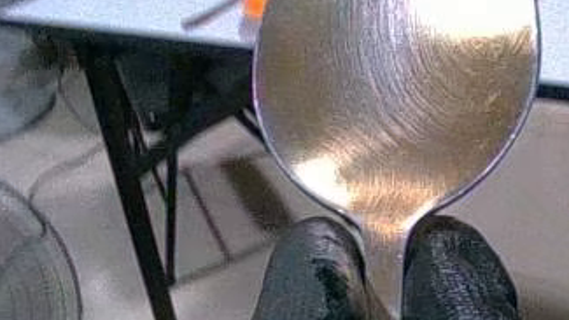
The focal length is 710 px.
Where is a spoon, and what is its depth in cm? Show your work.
Pixel: (398, 32)
Endpoints: (255, 63), (490, 166)
Size in pixels = √((490 − 255)² + (166 − 63)²) = 257 px
Physical size ≈ 4.3 cm
Depth = focal length × physical size ÷ size in pixels = 710 × 4.3 ÷ 257 = 11.9 cm
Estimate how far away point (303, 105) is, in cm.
11.6
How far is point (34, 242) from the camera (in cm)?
95.7
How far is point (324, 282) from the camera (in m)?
0.080
